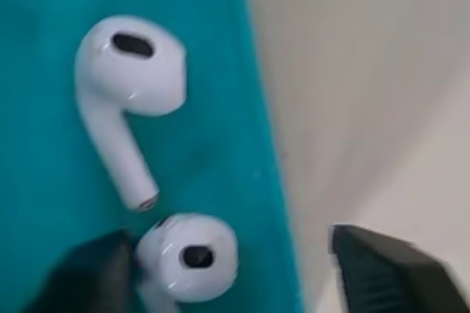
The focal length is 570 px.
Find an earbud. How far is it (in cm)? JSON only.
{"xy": [131, 69], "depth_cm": 9.7}
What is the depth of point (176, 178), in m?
0.113
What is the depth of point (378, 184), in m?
0.126
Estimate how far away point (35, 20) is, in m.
0.106
